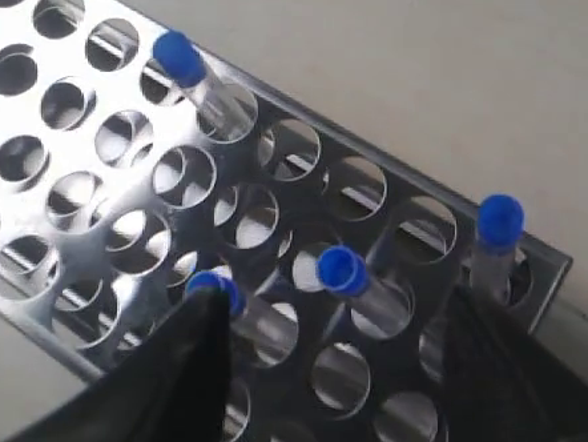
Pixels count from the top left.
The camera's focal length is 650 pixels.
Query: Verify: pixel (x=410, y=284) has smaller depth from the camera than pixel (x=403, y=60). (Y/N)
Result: Y
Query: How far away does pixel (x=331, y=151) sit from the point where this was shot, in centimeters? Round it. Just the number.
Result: 22
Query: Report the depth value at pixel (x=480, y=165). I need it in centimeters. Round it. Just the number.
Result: 30
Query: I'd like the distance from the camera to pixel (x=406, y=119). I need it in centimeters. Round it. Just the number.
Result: 31
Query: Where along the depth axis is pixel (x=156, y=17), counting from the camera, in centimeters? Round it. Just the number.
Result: 34
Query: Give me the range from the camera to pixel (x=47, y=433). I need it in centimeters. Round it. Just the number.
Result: 8
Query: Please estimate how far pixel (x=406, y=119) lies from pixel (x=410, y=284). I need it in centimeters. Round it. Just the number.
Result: 12
